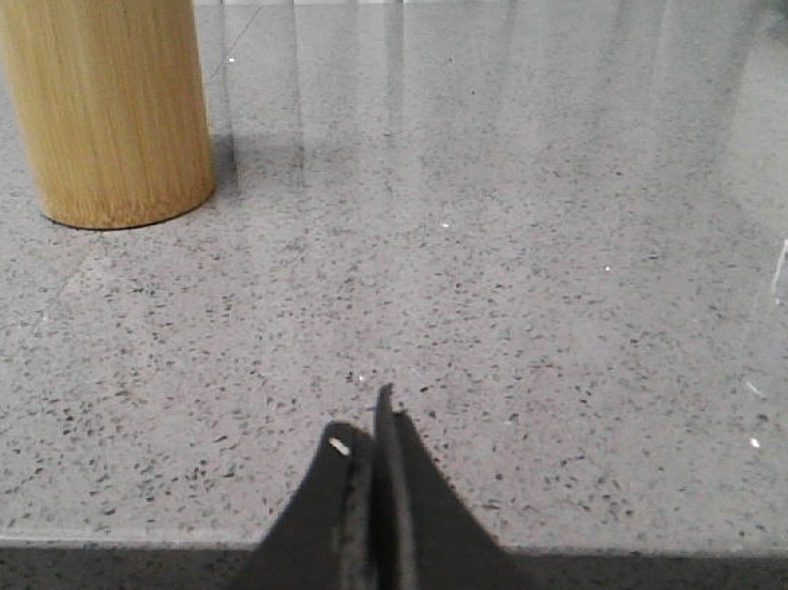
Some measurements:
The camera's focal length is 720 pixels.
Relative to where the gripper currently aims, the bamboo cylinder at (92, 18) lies 102 millimetres to the left and 67 millimetres up.
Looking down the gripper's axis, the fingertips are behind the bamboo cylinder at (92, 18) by 187 millimetres.
